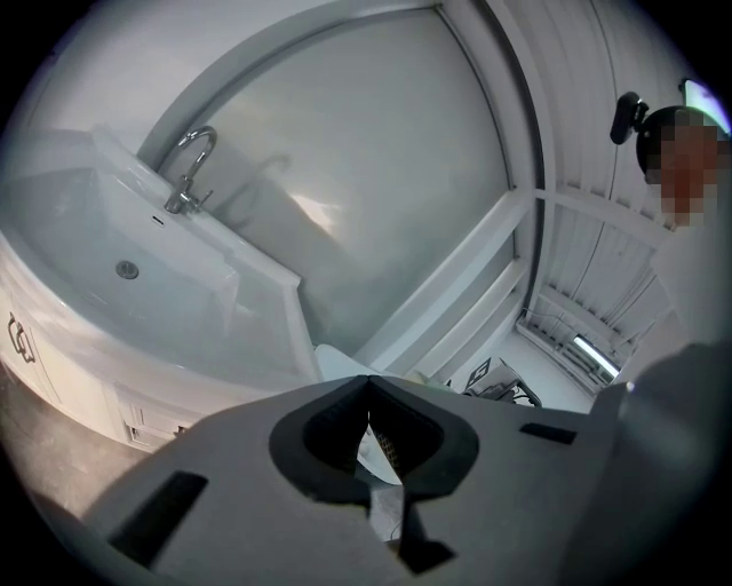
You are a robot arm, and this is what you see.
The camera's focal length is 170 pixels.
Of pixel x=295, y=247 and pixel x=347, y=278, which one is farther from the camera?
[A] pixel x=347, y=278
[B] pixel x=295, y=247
A
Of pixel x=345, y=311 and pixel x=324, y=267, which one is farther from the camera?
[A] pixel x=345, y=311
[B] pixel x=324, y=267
A
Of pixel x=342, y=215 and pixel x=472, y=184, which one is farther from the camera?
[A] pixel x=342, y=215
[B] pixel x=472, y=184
B
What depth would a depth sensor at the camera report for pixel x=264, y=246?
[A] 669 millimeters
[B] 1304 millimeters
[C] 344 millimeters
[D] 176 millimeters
A
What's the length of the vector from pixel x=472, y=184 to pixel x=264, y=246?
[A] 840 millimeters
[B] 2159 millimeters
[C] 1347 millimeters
C
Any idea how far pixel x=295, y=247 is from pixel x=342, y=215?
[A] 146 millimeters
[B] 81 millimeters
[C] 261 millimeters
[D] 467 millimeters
C
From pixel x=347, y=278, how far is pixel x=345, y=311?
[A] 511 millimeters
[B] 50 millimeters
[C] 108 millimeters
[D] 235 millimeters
D
